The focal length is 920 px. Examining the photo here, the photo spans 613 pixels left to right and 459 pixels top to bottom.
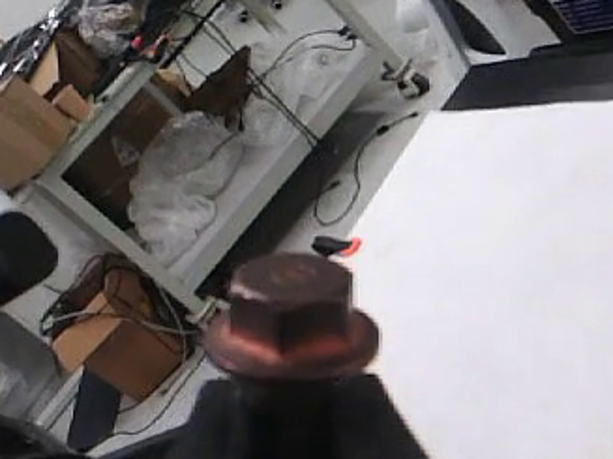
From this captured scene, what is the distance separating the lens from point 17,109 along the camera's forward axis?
6.771 feet

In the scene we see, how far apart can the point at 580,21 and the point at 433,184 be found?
0.239 m

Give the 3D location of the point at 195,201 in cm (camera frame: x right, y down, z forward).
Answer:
(-31.1, -7.9, 257.7)

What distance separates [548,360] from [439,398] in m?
0.073

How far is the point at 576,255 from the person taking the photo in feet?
1.829

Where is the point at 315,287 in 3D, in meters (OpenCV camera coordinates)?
(0.001, 0.006, 0.098)

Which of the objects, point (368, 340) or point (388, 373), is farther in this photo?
point (388, 373)

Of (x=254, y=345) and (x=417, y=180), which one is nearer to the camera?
(x=254, y=345)

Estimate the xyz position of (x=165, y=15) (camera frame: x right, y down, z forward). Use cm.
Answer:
(-36.8, -55.8, 236.5)

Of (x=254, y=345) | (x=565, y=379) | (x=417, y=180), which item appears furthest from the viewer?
(x=417, y=180)

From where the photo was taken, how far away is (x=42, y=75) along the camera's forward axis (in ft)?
7.613

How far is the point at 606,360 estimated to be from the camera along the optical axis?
0.491 meters

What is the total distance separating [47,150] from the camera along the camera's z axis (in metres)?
2.098

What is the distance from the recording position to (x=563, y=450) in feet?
1.550

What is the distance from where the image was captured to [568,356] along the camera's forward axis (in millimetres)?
511

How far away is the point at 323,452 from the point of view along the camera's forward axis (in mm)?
103

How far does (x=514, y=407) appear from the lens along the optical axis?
1.683 ft

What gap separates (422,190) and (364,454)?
24.79 inches

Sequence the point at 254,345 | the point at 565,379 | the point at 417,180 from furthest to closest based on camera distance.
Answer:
the point at 417,180 → the point at 565,379 → the point at 254,345

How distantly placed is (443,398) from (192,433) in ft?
1.543

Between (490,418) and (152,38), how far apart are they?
6.513ft

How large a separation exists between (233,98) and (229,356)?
9.164 ft

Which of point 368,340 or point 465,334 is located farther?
point 465,334
